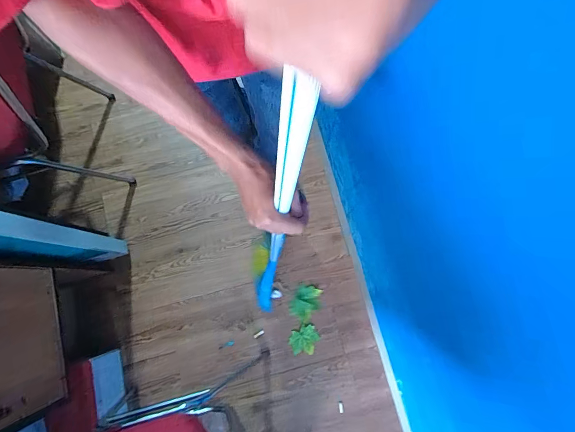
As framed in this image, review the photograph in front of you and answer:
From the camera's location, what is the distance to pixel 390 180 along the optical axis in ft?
2.470

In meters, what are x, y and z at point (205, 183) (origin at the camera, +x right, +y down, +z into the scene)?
(-0.333, -0.133, 1.300)

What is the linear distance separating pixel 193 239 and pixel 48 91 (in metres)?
0.858

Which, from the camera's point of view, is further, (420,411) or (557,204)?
(420,411)

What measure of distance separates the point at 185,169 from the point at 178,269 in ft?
1.334

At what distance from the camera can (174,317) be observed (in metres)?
1.220

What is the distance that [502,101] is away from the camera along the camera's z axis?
49.8 cm

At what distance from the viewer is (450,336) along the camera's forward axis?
0.650m

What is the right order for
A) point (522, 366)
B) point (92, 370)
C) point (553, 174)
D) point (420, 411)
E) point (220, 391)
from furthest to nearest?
point (220, 391) → point (92, 370) → point (420, 411) → point (522, 366) → point (553, 174)

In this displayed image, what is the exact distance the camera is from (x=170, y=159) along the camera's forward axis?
4.355ft

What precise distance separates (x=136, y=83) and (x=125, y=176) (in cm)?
110.5

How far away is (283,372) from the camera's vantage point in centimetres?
115.8

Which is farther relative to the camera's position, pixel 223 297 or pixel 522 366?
pixel 223 297

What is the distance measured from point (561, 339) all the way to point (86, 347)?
1.390 m

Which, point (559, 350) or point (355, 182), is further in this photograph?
point (355, 182)

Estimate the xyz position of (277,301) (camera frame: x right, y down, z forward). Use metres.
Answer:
(-0.039, 0.320, 1.190)

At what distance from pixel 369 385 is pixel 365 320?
21.8cm

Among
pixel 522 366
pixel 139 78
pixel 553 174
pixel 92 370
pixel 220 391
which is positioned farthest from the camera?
pixel 220 391

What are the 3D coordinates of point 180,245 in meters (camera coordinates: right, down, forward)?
(-0.425, 0.119, 1.267)

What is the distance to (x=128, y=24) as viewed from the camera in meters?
0.316

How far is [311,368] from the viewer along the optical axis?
116.0cm

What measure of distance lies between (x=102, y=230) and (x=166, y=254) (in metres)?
0.278

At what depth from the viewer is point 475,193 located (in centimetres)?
58.4
